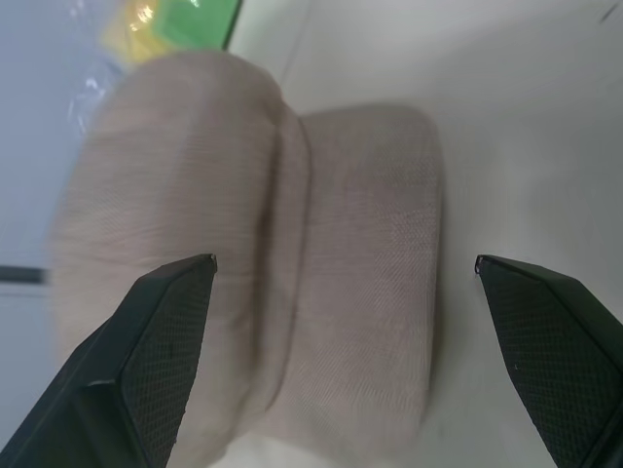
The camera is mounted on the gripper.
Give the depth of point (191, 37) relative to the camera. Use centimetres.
about 35cm
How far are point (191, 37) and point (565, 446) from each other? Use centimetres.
about 39cm
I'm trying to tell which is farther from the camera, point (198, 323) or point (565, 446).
point (198, 323)
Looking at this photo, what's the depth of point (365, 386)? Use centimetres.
about 13cm
